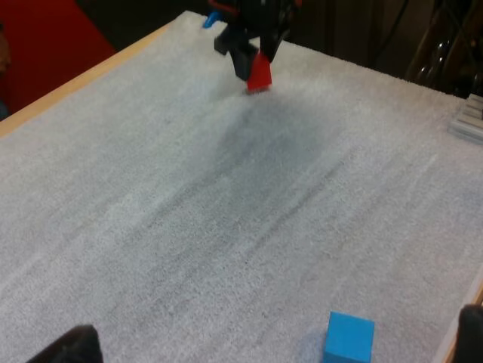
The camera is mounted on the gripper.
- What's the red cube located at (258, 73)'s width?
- 27mm
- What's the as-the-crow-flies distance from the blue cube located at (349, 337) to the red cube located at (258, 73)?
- 377mm
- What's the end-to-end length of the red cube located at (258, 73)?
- 56mm
